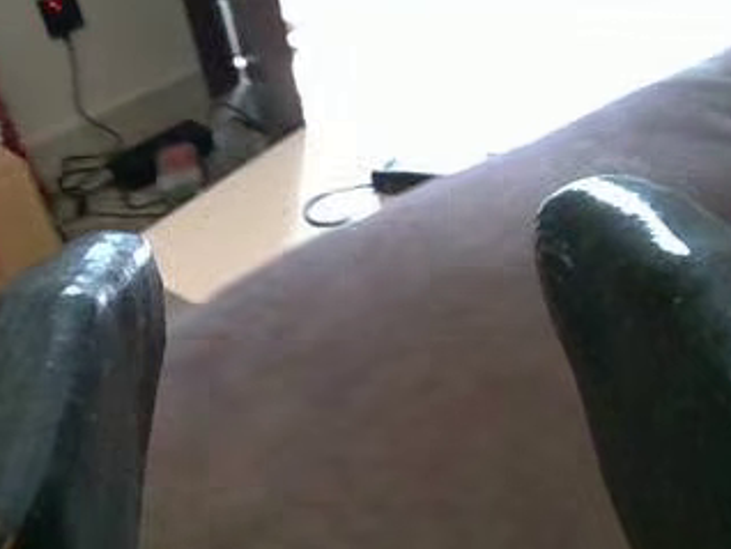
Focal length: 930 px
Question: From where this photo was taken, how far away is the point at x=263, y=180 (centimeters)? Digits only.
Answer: 100.6

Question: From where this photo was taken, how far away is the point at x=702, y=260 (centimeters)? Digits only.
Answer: 7.6

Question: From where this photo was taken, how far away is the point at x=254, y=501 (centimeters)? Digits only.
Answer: 36.8

